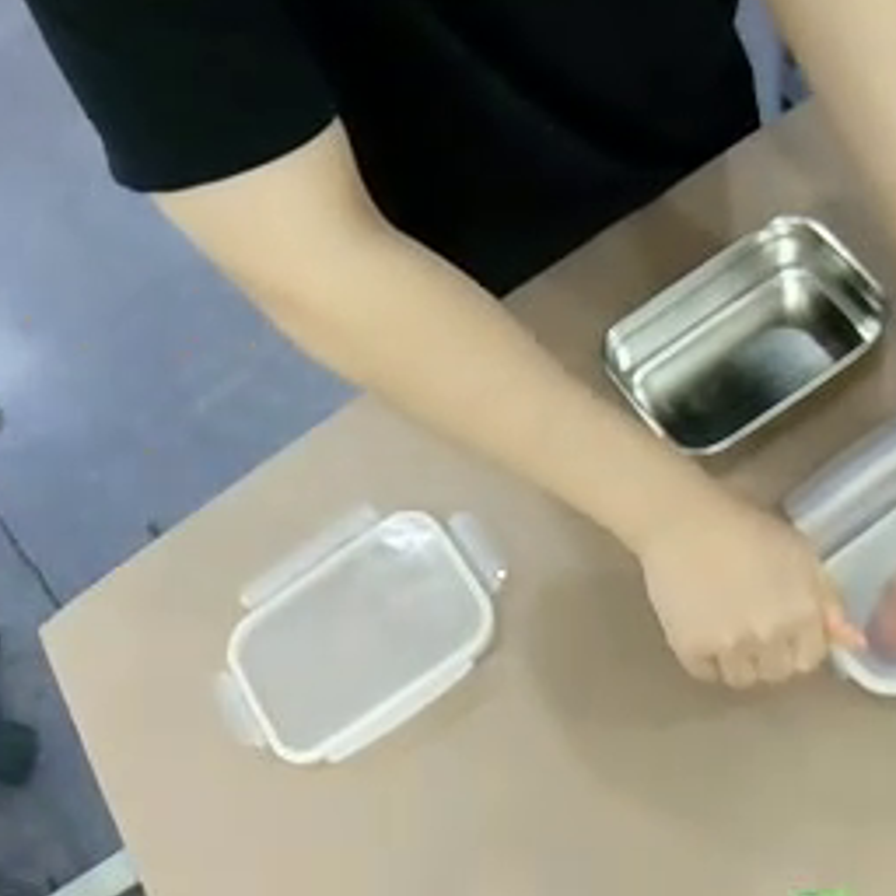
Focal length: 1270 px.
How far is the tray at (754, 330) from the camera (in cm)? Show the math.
Physical size ≈ 12.0 cm
Edges: (701, 266), (793, 406)
Size in pixels = √((793 - 701)² + (406 - 266)²) = 168 px
Depth = focal length · physical size / size in pixels = 1270 · 12.0 / 168 = 90.7 cm
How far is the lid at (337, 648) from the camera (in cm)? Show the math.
Physical size ≈ 22.9 cm
Edges: (232, 725), (486, 539)
Size in pixels = √((486 - 232)² + (725 - 539)²) = 315 px
Depth = focal length · physical size / size in pixels = 1270 · 22.9 / 315 = 92.3 cm
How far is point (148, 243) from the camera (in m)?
2.391
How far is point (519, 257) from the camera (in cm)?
98.4
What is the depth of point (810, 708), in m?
0.786
